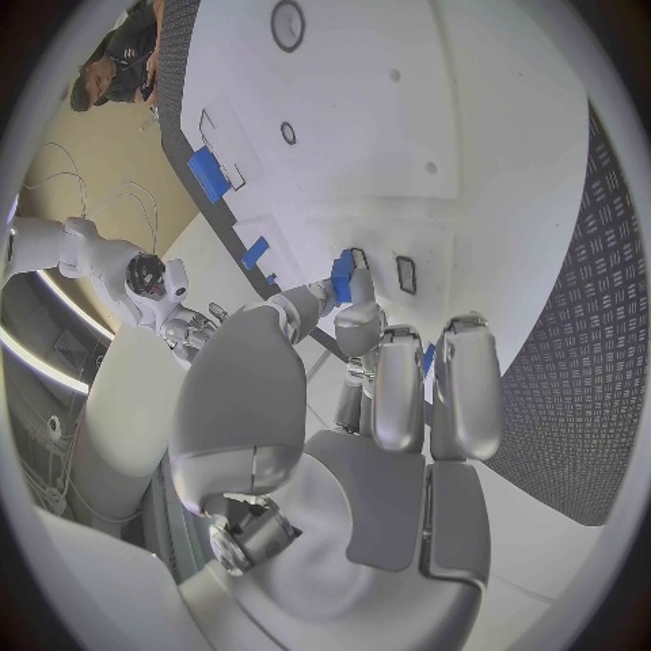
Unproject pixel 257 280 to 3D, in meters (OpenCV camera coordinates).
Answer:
(-0.223, -0.119, 0.536)

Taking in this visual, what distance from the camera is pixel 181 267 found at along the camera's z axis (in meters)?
0.243

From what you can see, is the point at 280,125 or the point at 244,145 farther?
the point at 244,145

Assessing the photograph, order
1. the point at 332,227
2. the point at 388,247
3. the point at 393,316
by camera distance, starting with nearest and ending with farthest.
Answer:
the point at 388,247 → the point at 332,227 → the point at 393,316

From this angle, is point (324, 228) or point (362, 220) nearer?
point (362, 220)

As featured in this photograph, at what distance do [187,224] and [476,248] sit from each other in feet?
5.373

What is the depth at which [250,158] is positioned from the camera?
0.408ft

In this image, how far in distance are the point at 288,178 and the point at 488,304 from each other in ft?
0.490

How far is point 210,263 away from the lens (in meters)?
1.296

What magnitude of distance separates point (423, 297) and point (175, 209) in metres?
1.591

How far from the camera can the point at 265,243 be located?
0.210 meters

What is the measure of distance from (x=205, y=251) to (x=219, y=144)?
1.474 metres

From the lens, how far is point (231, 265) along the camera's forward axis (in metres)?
1.431

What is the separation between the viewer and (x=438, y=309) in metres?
0.101

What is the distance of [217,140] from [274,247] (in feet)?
0.382

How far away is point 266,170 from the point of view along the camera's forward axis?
13.1cm

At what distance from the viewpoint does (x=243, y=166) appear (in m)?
0.124

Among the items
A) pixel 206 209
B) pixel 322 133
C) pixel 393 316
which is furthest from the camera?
pixel 206 209

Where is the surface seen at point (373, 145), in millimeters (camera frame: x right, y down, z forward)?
(19, -63, 63)

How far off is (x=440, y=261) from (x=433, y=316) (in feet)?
0.123

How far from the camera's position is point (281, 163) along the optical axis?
11.2cm

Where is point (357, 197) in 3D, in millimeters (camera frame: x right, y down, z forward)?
(16, -60, 94)

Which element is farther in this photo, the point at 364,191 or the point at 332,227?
the point at 332,227
